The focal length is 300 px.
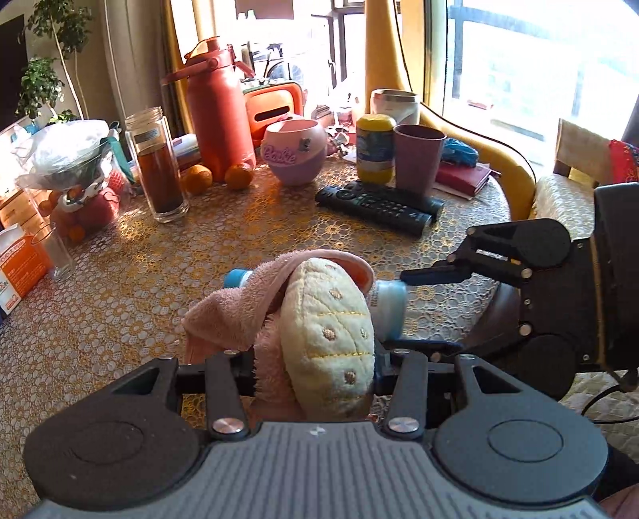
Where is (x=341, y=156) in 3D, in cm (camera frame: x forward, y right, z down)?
(56.5, 4.9, -21.7)

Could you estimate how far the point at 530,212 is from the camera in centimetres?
77.4

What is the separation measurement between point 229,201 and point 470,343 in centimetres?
39.9

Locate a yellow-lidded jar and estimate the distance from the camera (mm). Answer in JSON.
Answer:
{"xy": [376, 148], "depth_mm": 411}

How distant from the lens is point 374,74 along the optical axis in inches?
33.05

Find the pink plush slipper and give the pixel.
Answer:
(248,308)

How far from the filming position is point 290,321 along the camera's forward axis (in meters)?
0.098

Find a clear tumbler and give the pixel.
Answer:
[54, 256]

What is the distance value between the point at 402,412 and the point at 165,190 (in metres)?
0.451

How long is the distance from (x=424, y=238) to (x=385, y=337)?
191 millimetres

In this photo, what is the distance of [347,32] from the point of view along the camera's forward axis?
2.203m

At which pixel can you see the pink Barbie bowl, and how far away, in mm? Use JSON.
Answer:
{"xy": [294, 152], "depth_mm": 413}

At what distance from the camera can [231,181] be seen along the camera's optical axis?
478 mm

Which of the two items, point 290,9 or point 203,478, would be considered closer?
point 203,478

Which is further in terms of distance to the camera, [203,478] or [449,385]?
[449,385]

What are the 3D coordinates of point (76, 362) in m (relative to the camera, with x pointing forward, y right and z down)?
(0.237, -0.263, 0.106)

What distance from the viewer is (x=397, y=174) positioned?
42.1 cm

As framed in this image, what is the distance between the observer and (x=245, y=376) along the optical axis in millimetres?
94

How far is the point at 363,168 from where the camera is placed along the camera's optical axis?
17.46 inches

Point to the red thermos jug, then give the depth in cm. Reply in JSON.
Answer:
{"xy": [220, 112], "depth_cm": 43.5}

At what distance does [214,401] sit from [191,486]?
0.031 meters

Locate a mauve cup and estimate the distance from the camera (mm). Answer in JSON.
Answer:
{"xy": [417, 158], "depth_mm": 379}
